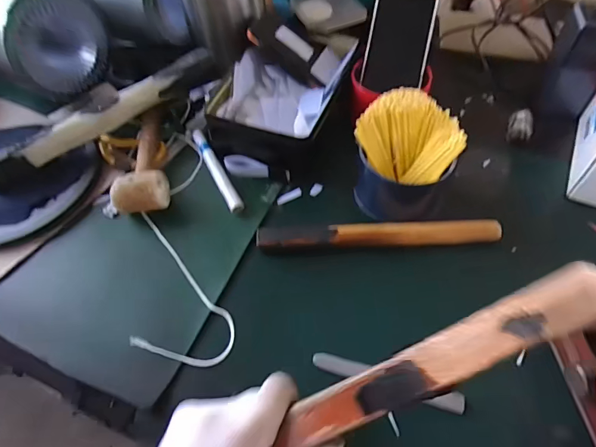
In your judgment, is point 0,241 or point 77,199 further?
point 77,199

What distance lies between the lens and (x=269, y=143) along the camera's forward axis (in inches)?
17.67

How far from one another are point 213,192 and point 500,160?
1.173 feet

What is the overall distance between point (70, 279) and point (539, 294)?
0.441m

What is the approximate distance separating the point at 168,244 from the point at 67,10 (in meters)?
0.393

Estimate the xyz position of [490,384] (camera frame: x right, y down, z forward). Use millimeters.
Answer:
(169, 141, 341)

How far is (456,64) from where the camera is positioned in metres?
0.616

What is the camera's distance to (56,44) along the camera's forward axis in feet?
1.833

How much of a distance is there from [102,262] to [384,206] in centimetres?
32.5

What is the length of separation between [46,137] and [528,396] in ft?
1.958

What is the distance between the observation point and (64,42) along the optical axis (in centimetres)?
56.7

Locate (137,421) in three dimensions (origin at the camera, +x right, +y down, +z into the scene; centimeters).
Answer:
(-14.1, 17.4, 33.9)

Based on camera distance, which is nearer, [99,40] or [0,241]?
[0,241]

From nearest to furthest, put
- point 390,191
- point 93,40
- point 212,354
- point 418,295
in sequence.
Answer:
point 212,354 → point 390,191 → point 418,295 → point 93,40

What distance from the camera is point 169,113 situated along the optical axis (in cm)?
54.5

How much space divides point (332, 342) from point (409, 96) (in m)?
0.272

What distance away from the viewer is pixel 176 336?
0.375m

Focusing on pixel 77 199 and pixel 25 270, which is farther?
pixel 77 199

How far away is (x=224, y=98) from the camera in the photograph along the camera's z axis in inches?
20.13

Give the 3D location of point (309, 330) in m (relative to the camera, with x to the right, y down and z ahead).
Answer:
(0.011, 0.111, 0.399)

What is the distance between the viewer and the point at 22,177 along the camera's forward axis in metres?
0.475

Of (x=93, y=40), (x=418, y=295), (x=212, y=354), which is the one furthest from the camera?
(x=93, y=40)

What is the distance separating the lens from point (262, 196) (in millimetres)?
467
